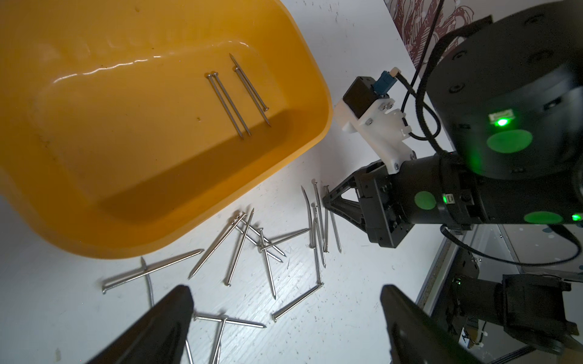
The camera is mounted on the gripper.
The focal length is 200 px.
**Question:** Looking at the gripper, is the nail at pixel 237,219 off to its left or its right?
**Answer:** Left, that's it.

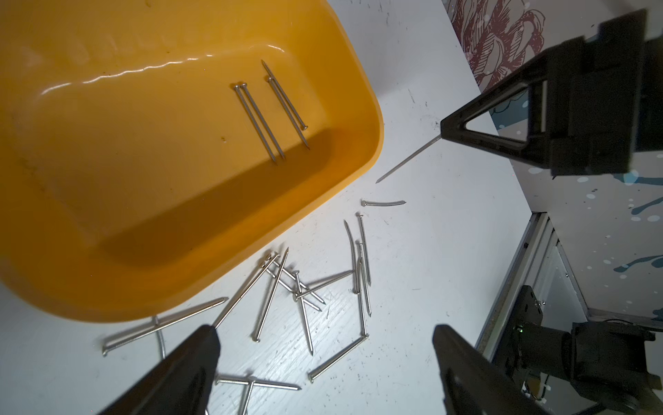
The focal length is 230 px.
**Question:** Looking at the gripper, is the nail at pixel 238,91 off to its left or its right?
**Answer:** Left, that's it.

